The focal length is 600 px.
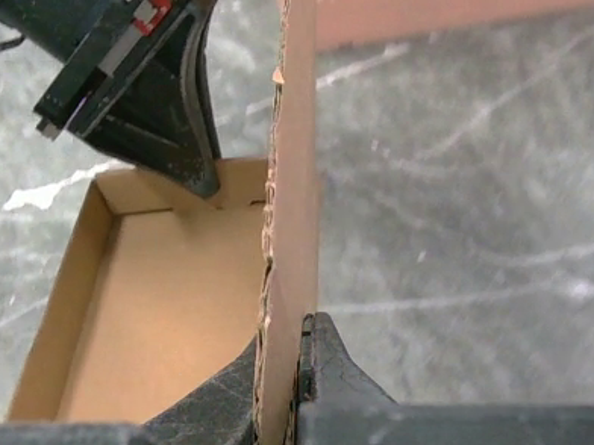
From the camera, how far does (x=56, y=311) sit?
30.6 centimetres

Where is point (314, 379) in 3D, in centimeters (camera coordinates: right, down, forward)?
(0.3, 2.6, 9.8)

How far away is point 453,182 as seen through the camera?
429 millimetres

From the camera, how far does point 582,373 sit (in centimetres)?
36.7

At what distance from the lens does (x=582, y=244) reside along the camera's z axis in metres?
0.407

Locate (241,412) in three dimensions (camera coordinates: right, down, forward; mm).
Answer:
(-8, 28, 86)

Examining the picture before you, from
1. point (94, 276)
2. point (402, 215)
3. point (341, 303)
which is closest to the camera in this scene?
point (94, 276)

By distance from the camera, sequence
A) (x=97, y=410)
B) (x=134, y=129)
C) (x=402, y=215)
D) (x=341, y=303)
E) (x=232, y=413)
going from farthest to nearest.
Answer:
(x=402, y=215) > (x=341, y=303) > (x=134, y=129) > (x=97, y=410) > (x=232, y=413)

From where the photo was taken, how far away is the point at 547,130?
448 millimetres

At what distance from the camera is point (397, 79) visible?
0.470 meters

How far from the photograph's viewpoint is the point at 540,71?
472mm

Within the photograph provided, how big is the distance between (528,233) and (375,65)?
0.584ft

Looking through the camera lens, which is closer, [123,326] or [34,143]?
[123,326]

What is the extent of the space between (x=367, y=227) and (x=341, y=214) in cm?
2.1

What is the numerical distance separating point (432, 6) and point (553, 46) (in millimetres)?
109

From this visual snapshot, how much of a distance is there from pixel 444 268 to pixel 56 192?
27.6 centimetres

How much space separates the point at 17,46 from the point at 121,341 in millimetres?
298

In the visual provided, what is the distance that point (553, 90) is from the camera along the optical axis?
0.465 metres

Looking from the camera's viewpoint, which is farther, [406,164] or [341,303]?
[406,164]

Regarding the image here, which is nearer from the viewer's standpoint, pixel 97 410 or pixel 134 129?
pixel 97 410

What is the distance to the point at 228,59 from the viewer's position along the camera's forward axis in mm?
480

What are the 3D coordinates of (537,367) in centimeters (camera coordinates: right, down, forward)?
(15.4, 9.3, 37.0)

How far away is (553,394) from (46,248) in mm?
347
